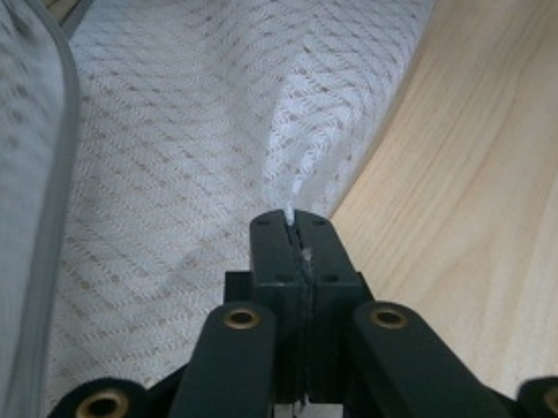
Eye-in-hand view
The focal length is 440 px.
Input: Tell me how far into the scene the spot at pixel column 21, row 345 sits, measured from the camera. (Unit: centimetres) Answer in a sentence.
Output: In this image, the depth of the spot at pixel column 21, row 345 is roughly 8.8 centimeters.
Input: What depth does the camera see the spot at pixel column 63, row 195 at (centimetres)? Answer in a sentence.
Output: The picture puts the spot at pixel column 63, row 195 at a depth of 10.6 centimeters.
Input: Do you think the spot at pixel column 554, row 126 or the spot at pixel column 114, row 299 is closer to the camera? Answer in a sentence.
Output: Checking the spot at pixel column 554, row 126 against the spot at pixel column 114, row 299, the one with less depth is the spot at pixel column 114, row 299.
